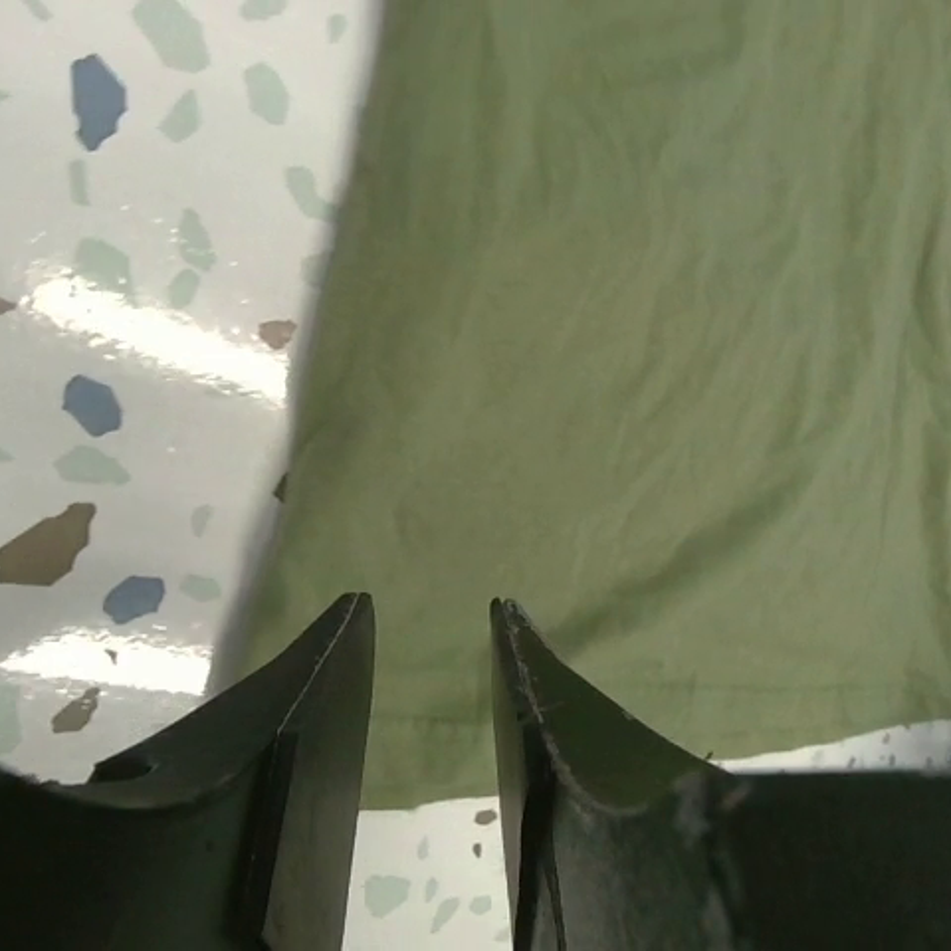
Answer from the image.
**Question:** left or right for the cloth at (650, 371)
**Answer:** Right

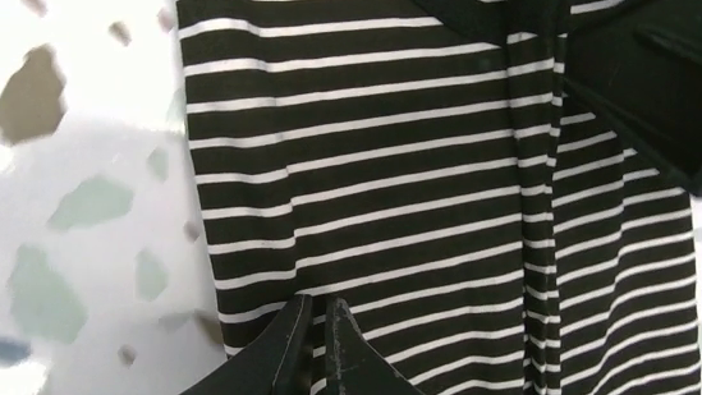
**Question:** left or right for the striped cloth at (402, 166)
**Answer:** Right

